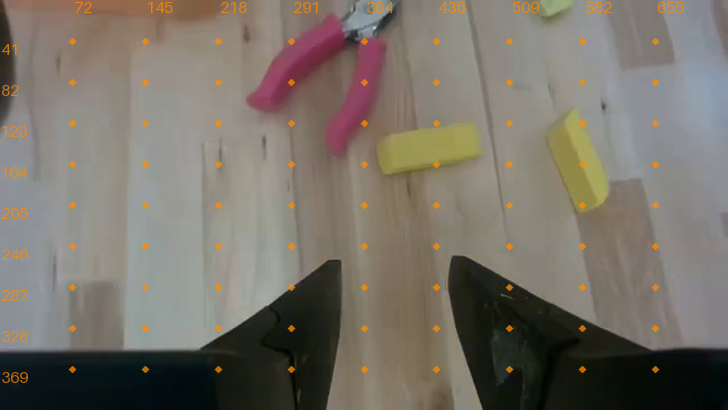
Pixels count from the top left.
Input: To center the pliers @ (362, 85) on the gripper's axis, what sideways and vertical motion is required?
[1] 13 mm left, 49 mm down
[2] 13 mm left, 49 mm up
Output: [2]
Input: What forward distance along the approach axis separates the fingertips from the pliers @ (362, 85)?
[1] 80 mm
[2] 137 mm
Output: [2]
